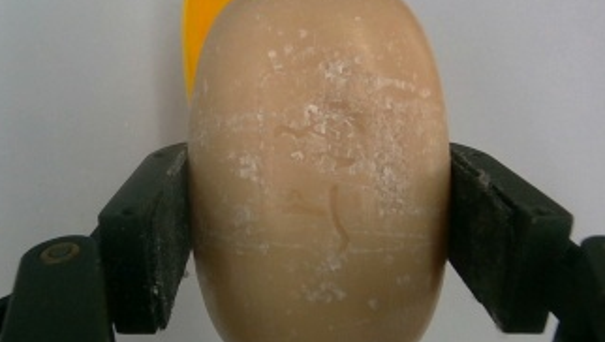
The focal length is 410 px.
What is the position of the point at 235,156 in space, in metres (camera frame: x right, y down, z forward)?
(-0.012, -0.003, 0.073)

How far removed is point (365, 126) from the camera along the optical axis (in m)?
0.072

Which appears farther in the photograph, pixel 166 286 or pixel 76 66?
pixel 76 66

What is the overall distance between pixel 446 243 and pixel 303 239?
3.1 cm

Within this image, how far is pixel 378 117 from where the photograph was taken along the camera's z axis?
7.3cm

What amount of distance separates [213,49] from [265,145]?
0.077ft

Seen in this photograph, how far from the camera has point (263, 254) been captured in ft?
0.242

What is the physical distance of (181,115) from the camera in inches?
6.75

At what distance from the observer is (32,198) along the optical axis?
0.155 m

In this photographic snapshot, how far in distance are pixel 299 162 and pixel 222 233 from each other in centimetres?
2.0

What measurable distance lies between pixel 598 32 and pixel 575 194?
0.302 feet

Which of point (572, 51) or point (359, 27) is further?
point (572, 51)

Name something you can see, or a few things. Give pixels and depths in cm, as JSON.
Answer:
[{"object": "tan soap bar", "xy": [322, 171], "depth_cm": 7.2}]

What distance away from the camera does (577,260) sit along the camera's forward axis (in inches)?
2.62

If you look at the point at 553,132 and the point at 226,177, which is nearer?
the point at 226,177

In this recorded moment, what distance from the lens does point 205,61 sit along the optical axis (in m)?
0.079

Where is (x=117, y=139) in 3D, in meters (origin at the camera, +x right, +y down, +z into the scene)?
(-0.077, -0.013, 0.164)

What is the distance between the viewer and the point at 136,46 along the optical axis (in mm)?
170
